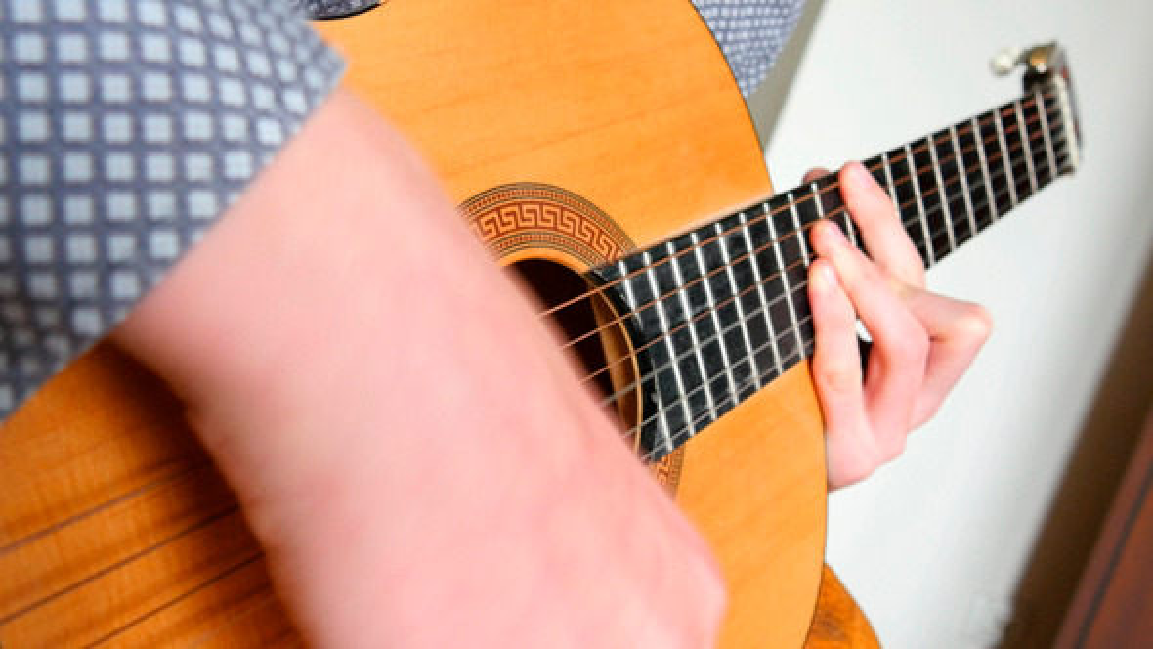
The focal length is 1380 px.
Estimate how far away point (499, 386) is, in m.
0.538
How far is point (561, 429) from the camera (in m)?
0.554
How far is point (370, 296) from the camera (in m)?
0.512
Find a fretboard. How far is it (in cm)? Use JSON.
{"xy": [765, 260], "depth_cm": 86.6}
